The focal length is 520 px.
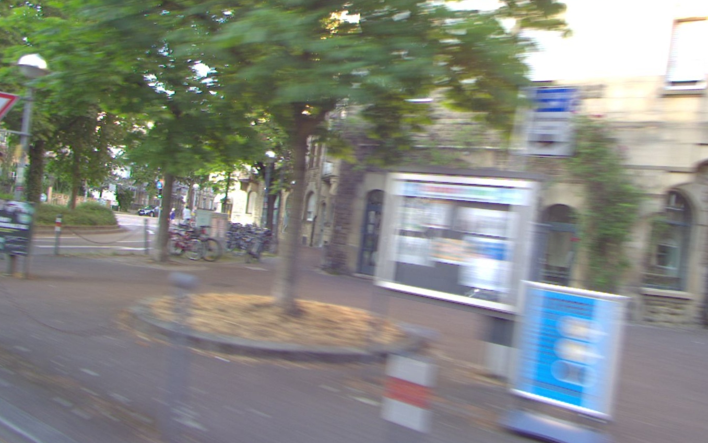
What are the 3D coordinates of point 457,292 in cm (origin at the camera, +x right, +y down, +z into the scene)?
(90, 60, 444)

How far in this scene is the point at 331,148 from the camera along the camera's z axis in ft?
28.9

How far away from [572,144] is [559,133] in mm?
257

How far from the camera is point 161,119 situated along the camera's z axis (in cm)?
1061

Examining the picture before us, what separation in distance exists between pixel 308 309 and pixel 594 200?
26.6 ft

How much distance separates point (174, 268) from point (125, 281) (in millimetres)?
2789

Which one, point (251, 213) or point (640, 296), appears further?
point (251, 213)

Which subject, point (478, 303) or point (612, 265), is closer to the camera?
point (478, 303)

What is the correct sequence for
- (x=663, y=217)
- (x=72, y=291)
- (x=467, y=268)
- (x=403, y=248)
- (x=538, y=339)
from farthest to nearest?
1. (x=663, y=217)
2. (x=72, y=291)
3. (x=403, y=248)
4. (x=467, y=268)
5. (x=538, y=339)

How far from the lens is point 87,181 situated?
104 ft

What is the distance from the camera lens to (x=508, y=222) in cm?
431

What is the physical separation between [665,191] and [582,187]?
1.87 metres

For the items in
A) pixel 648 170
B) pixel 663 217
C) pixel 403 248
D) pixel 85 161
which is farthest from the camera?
pixel 85 161

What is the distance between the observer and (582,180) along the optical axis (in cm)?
1273

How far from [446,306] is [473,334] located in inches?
168

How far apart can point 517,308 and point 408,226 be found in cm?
126

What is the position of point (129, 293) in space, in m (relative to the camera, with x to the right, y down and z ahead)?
(-3.71, 1.16, 8.79)

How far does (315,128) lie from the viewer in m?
7.17

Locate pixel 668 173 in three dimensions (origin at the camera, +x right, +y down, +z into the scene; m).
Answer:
(7.39, -1.09, 11.69)

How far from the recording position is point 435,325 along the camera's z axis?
8.93 m

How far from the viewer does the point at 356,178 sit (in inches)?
648

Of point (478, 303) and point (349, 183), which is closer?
point (478, 303)

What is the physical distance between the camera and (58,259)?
12231mm
